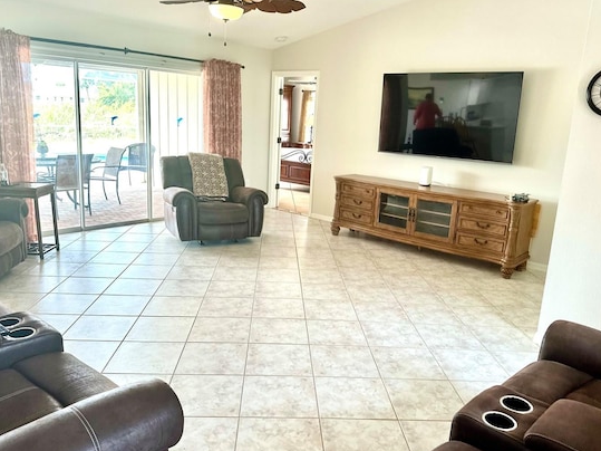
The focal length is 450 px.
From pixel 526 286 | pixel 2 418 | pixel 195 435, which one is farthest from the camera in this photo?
pixel 526 286

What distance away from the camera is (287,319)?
326 cm

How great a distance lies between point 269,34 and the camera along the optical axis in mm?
5991

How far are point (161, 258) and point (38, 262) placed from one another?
3.62 ft

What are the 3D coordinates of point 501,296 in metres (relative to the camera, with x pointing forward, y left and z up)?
(3.91, -1.73, -0.61)

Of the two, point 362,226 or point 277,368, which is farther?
point 362,226

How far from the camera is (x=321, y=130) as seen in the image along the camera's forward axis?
630cm

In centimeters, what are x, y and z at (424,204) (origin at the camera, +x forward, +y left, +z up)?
(487, -134, 22)

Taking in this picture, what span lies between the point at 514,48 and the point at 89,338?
461 centimetres

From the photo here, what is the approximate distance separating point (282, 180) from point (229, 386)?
7075 millimetres

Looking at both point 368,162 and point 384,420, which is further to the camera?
point 368,162

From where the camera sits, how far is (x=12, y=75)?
4.30 meters

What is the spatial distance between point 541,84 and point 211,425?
14.1 feet

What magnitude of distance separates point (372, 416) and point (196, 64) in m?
5.12

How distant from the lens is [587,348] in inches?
73.6

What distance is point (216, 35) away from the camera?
6.00 metres

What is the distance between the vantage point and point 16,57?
429cm

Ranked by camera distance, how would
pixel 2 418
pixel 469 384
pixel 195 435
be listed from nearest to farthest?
pixel 2 418
pixel 195 435
pixel 469 384

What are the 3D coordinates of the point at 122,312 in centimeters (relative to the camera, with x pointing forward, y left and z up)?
(328, 129, -62)

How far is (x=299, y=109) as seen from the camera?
10.3 meters

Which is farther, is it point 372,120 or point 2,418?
point 372,120

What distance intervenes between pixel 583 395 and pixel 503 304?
2.16 meters

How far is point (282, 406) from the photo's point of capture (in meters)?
2.28
